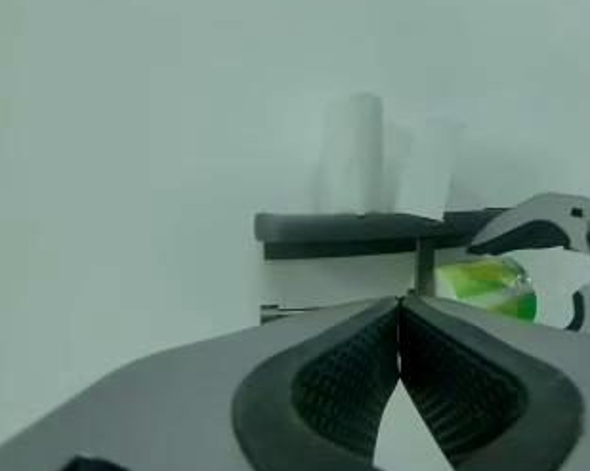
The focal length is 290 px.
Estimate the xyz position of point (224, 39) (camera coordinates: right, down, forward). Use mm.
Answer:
(-94, -212, 288)

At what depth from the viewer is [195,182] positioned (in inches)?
11.98

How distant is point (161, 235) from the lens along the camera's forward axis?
30.8 centimetres

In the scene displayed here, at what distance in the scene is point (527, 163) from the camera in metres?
0.33

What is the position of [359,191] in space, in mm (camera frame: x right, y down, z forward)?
(48, -33, 216)

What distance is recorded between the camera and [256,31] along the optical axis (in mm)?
288

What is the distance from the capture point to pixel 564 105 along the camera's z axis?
320mm

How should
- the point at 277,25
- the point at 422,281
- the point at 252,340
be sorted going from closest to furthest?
the point at 252,340 → the point at 422,281 → the point at 277,25

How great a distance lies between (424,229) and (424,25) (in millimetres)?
297

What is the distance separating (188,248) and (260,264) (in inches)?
2.93

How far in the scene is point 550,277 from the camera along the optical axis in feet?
1.14

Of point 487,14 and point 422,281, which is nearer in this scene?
point 422,281

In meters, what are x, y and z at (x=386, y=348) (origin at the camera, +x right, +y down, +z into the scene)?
(0.031, 0.042, 0.103)

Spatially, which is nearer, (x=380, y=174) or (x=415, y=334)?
(x=415, y=334)

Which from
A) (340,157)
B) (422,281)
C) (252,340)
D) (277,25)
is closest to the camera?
(252,340)

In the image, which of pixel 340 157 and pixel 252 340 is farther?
pixel 340 157

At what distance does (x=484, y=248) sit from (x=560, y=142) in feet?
1.11

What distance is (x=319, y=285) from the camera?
322 millimetres

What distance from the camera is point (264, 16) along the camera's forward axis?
11.26 inches

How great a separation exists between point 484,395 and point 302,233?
0.16 metres

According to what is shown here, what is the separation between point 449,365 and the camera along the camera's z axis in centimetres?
7.9

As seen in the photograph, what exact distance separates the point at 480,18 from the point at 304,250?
43.6 centimetres

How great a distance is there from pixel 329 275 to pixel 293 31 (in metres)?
0.28
